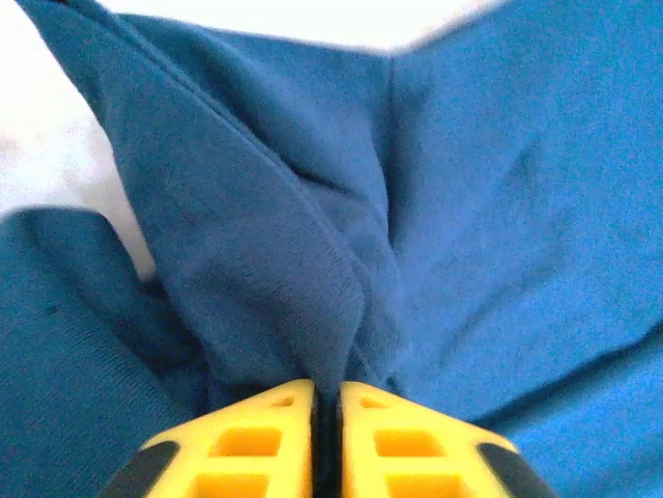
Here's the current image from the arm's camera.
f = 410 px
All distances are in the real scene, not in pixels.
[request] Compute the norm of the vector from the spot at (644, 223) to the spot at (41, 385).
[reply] 22.6 centimeters
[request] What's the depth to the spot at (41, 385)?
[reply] 11.2 centimeters
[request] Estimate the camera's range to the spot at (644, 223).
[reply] 16.9 centimeters
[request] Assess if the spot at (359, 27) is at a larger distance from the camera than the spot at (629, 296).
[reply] no
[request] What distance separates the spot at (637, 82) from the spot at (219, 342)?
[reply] 18.8 centimeters
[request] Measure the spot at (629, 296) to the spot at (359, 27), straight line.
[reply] 15.4 centimeters
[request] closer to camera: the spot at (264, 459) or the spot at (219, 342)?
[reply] the spot at (264, 459)
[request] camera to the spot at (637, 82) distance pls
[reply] 16.2 centimeters
